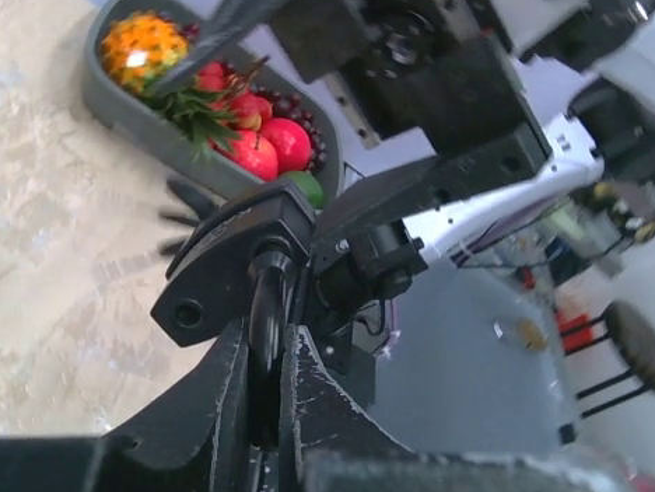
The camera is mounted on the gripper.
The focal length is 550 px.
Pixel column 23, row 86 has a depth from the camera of 54.1 centimetres.
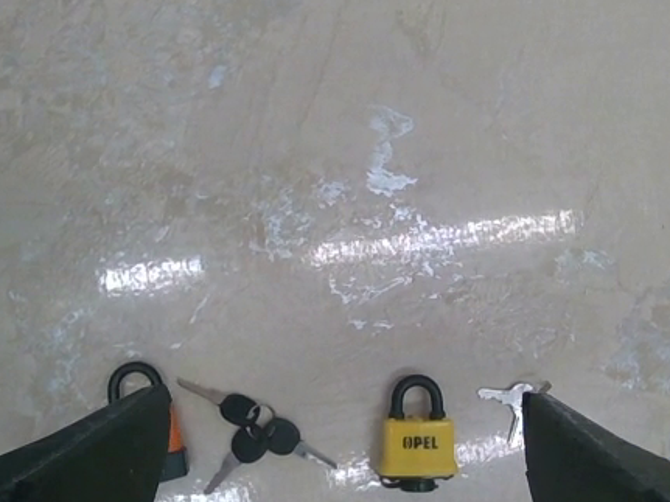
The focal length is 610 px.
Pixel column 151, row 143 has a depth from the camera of 38.7 centimetres.
